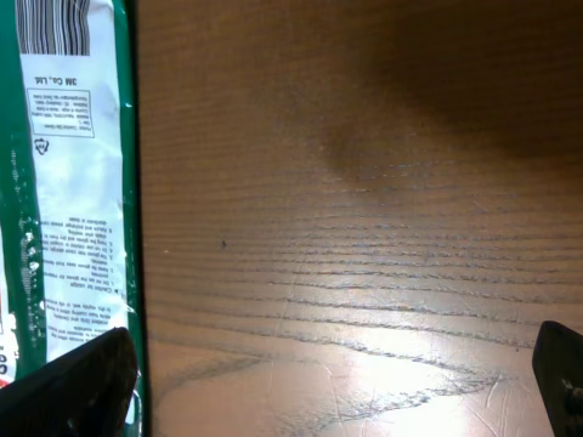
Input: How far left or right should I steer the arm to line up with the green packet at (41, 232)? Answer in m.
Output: left by 0.151 m
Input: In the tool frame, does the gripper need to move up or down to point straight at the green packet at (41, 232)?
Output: down
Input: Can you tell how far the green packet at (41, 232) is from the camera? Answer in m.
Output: roughly 0.205 m
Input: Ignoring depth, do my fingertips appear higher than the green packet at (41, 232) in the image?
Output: no
